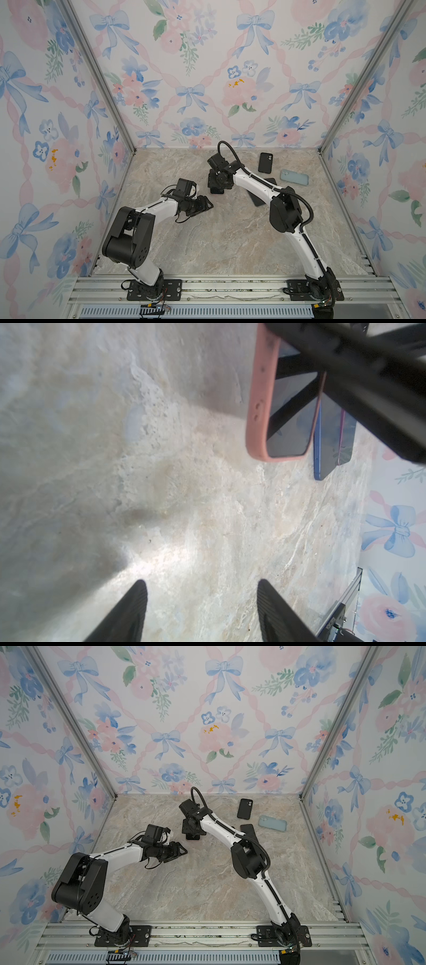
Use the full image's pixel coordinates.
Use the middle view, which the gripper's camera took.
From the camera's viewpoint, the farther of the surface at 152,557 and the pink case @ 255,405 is the surface at 152,557.
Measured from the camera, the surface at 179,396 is 11.4 cm away.
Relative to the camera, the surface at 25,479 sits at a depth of 7.1 cm.
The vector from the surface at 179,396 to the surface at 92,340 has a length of 4.9 cm.
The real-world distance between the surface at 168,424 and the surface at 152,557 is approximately 8.0 cm.
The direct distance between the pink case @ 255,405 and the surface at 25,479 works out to 10.6 cm.
